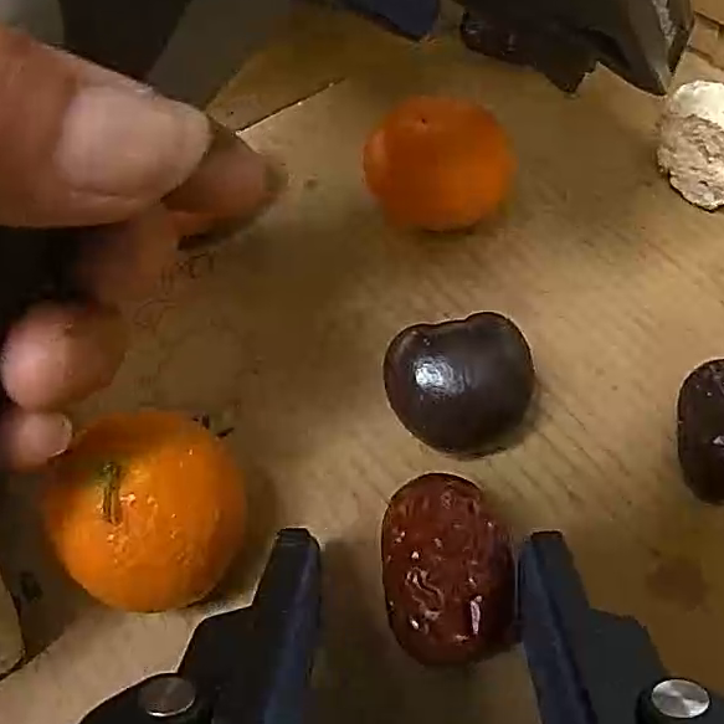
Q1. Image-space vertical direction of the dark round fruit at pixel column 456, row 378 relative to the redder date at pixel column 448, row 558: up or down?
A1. Up.

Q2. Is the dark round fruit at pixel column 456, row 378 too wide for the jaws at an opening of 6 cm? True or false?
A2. False.

